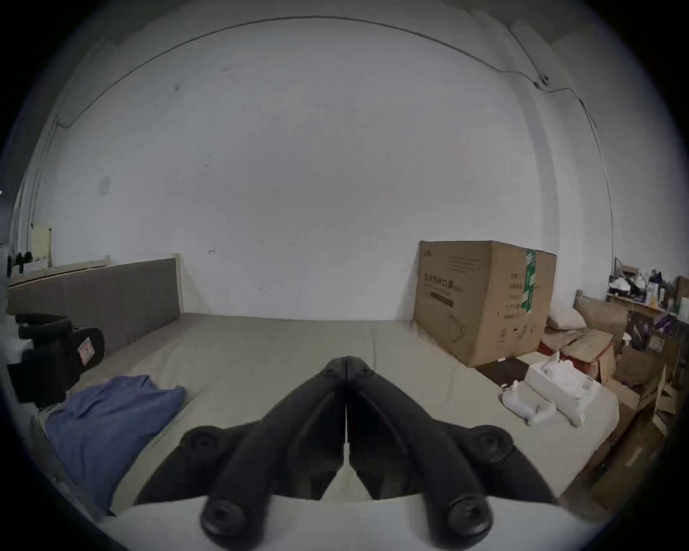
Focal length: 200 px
Q1. Need the closer of point <458, 211> and point <225, 323> to the camera.
A1. That's point <225, 323>.

Q2. whats closer to the camera point <355, 172> or point <392, 344>
A2. It's point <392, 344>.

Q3. Distance of point <335, 288> from the lens?
A3. It's about 46.1 in away.

Q4. Point <335, 288> from point <458, 211>, distance?
A4. It comes to 37.0 in.

Q5. What's the distance from my viewpoint to point <491, 232>?
A5. Maybe 47.0 in.

